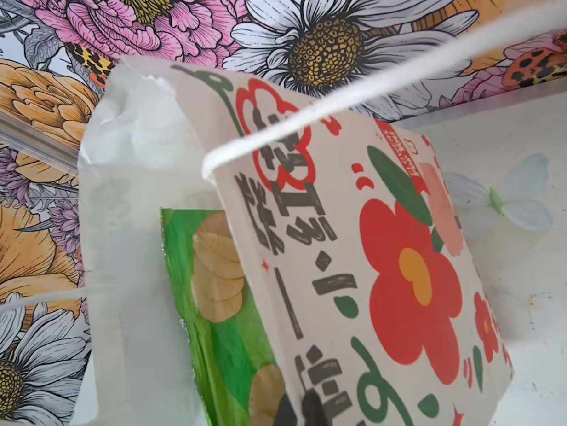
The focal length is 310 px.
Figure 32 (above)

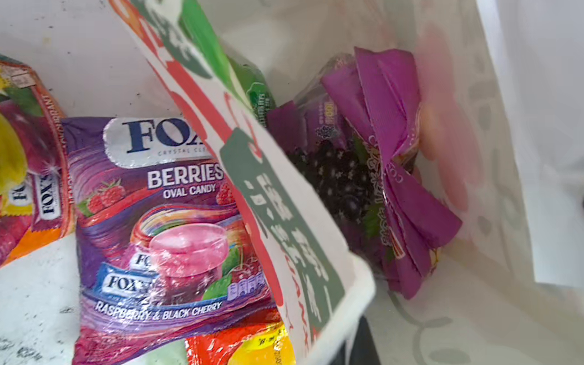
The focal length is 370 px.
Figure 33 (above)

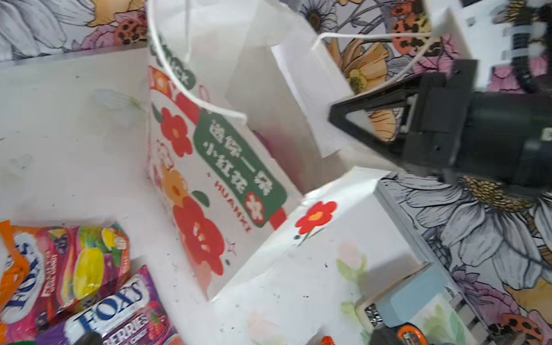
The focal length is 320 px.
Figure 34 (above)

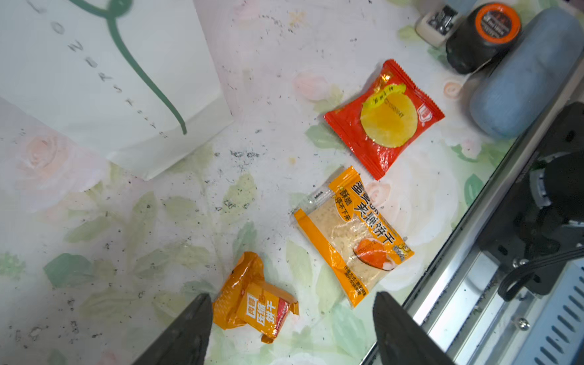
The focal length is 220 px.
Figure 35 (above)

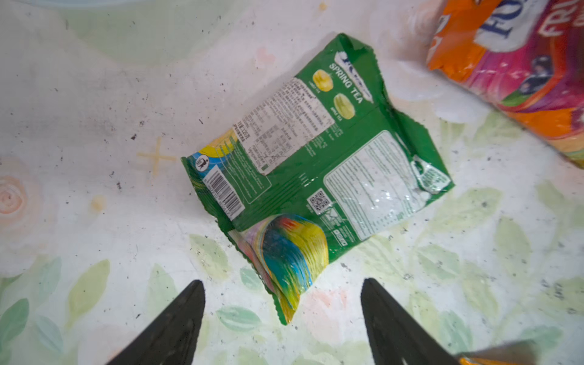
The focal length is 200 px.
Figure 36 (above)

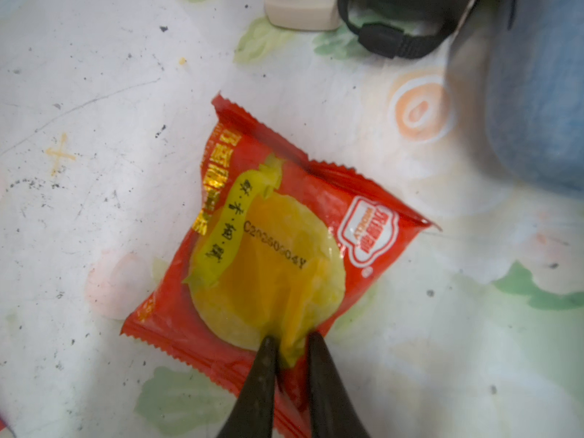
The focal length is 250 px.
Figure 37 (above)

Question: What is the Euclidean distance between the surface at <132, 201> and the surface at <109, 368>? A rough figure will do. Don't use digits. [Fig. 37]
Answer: seventy-nine millimetres

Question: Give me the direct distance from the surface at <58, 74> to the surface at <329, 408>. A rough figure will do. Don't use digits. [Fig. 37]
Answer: two hundred thirty-three millimetres

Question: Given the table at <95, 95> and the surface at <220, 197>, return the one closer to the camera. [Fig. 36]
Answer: the surface at <220, 197>

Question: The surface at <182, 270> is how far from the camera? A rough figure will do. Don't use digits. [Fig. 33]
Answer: two hundred sixty-two millimetres

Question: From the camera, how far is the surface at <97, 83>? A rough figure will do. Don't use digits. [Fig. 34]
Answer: four hundred ninety-eight millimetres

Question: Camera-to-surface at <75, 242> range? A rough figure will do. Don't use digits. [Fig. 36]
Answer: one hundred seventy-five millimetres

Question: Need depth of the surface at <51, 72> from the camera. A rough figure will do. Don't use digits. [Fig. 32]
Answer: five hundred eleven millimetres

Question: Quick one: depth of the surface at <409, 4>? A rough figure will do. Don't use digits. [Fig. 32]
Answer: three hundred fifteen millimetres

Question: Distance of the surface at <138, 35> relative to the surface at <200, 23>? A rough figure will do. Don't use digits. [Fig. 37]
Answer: forty-four millimetres

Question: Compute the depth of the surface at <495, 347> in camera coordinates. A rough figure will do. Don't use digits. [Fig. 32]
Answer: one hundred eighty-three millimetres

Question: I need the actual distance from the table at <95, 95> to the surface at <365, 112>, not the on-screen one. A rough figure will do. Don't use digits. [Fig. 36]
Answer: two hundred twenty-one millimetres

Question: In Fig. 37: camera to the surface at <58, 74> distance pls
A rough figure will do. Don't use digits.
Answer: one hundred sixty-one millimetres

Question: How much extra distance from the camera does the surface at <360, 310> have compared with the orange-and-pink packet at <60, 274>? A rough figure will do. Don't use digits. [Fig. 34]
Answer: one hundred sixty-five millimetres

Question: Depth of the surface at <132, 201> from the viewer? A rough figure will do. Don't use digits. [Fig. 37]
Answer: one hundred thirty-three millimetres

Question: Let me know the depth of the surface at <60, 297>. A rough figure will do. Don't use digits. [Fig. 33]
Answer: two hundred eighty millimetres

